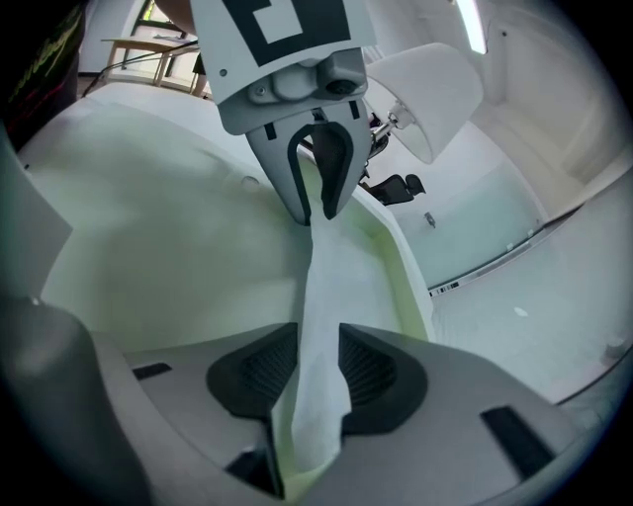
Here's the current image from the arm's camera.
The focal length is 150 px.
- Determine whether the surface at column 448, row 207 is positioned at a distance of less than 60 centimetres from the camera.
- no
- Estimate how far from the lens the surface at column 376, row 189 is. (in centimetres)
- approx. 166.3 centimetres
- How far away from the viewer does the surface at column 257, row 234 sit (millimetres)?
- approx. 151 millimetres
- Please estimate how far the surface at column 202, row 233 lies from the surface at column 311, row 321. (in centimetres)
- approx. 13.8 centimetres
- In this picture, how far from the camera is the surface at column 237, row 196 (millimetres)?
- approx. 154 millimetres
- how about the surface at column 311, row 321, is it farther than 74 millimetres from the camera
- yes
